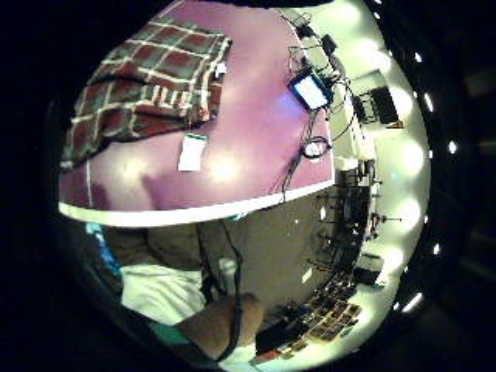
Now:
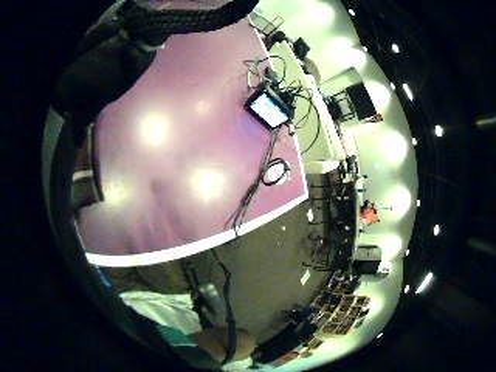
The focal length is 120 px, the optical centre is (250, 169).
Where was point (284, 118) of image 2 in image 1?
[324, 101]
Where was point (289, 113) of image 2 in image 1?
[329, 97]
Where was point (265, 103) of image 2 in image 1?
[309, 84]
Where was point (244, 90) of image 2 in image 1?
[287, 72]
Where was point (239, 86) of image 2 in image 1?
[283, 67]
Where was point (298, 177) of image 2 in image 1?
[329, 162]
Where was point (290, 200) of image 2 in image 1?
[320, 182]
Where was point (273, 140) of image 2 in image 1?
[310, 122]
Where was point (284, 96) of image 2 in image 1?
[325, 82]
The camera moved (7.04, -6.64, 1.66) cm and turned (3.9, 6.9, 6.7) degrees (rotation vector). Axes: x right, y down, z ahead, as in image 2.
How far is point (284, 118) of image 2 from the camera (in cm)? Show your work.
Same point in image 1: (324, 101)
Lens distortion: too large to triangulate
Depth ~ 34.2 cm
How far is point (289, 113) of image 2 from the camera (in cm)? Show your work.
Same point in image 1: (329, 97)
Lens distortion: too large to triangulate
Depth ~ 32.0 cm
